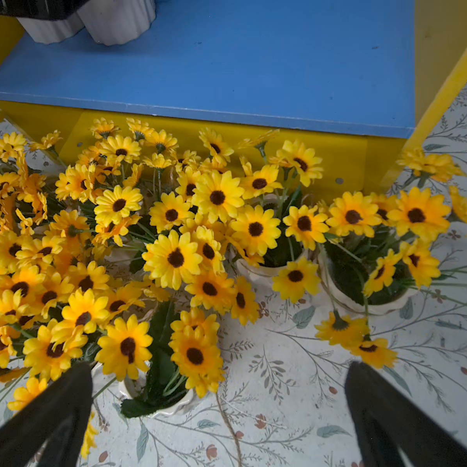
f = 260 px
Straight-line distance from the fingertips of the gripper to the blue board at (295,64): greater than 0.2 m?
A: Yes
B: No
Answer:
A
Would advancing the gripper 0.2 m along its pointing direction carry the fingertips beyond the point level with the white ribbed pot at (116,20)?
A: Yes
B: No
Answer:
B
Moving the sunflower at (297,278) toward the white ribbed pot at (116,20): is that a move to the left or to the right in this view?
A: left
B: right
Answer:
A
The sunflower is fixed in place. Closer to the camera or farther from it: which way does the white ribbed pot at (116,20) have to go to reach it?
A: farther
B: closer
Answer:
B
